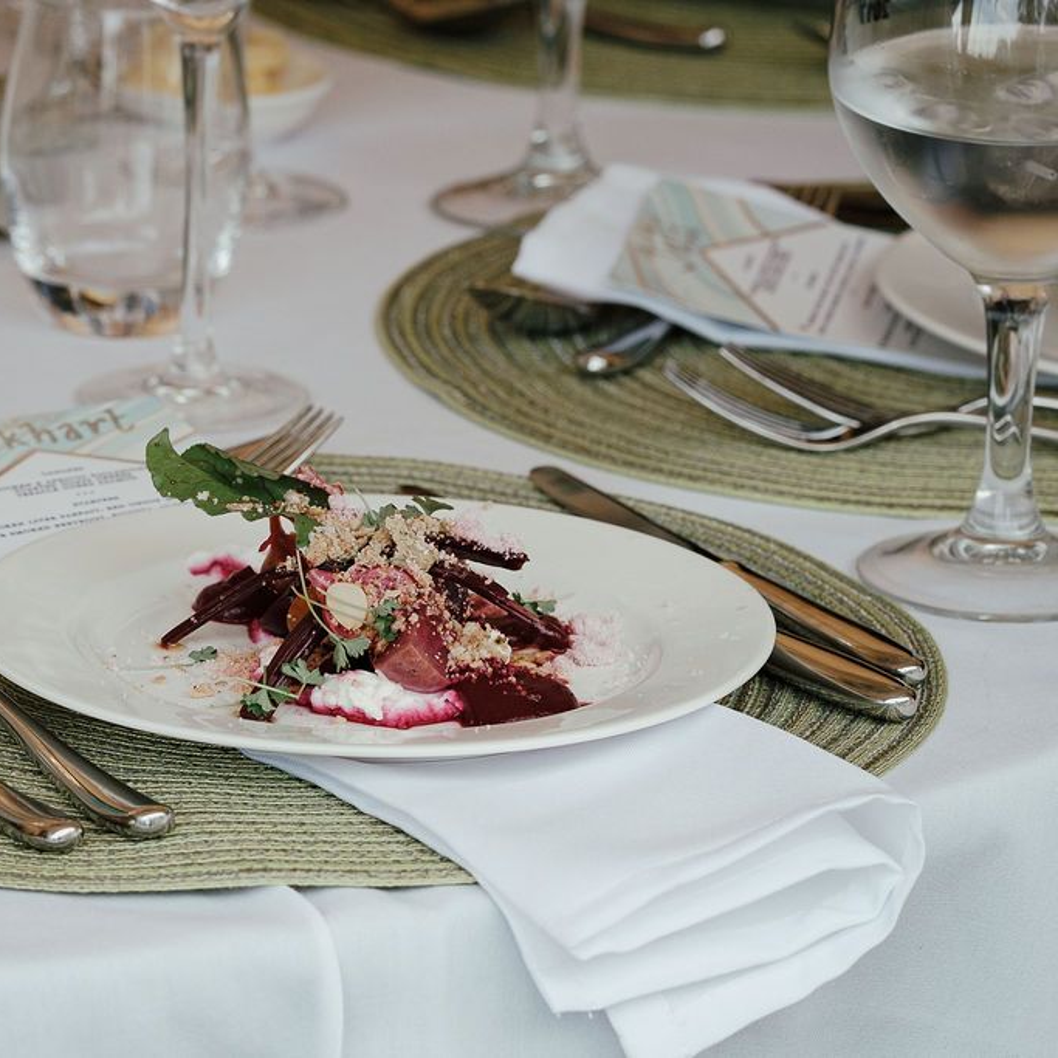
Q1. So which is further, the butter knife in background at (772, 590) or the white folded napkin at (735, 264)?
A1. white folded napkin

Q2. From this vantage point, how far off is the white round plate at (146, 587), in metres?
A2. 0.841

